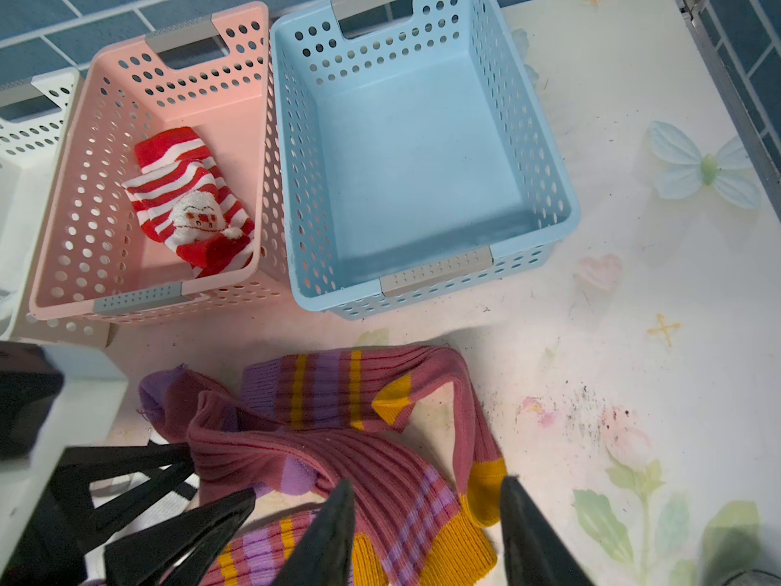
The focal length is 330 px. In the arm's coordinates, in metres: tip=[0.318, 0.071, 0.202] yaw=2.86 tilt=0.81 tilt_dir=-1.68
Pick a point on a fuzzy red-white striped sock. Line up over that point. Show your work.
Fuzzy red-white striped sock: at (188, 208)
Spot straight below the gripper: (455, 452)
Offset right in the picture ≈ -0.243 m
Offset up in the picture ≈ 0.193 m
Picture right, in the arm's axes = (cos(yaw), sin(yaw)) = (cos(2.86), sin(2.86)) = (-0.961, 0.278)
Picture up, in the arm's axes = (-sin(yaw), cos(yaw)) = (-0.278, -0.961)
Move = offset right × picture right + offset up × picture up = -0.243 × (-0.961, 0.278) + 0.193 × (-0.278, -0.961) = (0.180, -0.253) m
Target = tip + move = (0.318, 0.071) + (0.180, -0.253) = (0.498, -0.182) m
Distance to move = √(0.180² + (-0.253)²) = 0.310 m
Lined up before the move (within 0.02 m)? 0.310 ≥ 0.02, so no
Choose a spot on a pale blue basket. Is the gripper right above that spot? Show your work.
Pale blue basket: at (432, 202)
Spot straight below the gripper: (455, 452)
Offset right in the picture ≈ -0.021 m
Offset up in the picture ≈ 0.222 m
Picture right, in the arm's axes = (cos(yaw), sin(yaw)) = (cos(2.86), sin(2.86)) = (-0.961, 0.278)
Picture up, in the arm's axes = (-sin(yaw), cos(yaw)) = (-0.278, -0.961)
Move = offset right × picture right + offset up × picture up = -0.021 × (-0.961, 0.278) + 0.222 × (-0.278, -0.961) = (-0.042, -0.219) m
Target = tip + move = (0.318, 0.071) + (-0.042, -0.219) = (0.276, -0.148) m
Distance to move = √((-0.042)² + (-0.219)²) = 0.223 m
Lined up (within 0.02 m)? 0.223 ≥ 0.02, so no
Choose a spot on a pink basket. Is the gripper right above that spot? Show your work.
Pink basket: at (110, 275)
Spot straight below the gripper: (455, 452)
Offset right in the picture ≈ -0.354 m
Offset up in the picture ≈ 0.149 m
Picture right, in the arm's axes = (cos(yaw), sin(yaw)) = (cos(2.86), sin(2.86)) = (-0.961, 0.278)
Picture up, in the arm's axes = (-sin(yaw), cos(yaw)) = (-0.278, -0.961)
Move = offset right × picture right + offset up × picture up = -0.354 × (-0.961, 0.278) + 0.149 × (-0.278, -0.961) = (0.299, -0.242) m
Target = tip + move = (0.318, 0.071) + (0.299, -0.242) = (0.617, -0.171) m
Distance to move = √(0.299² + (-0.242)²) = 0.385 m
Lined up (within 0.02 m)? 0.385 ≥ 0.02, so no
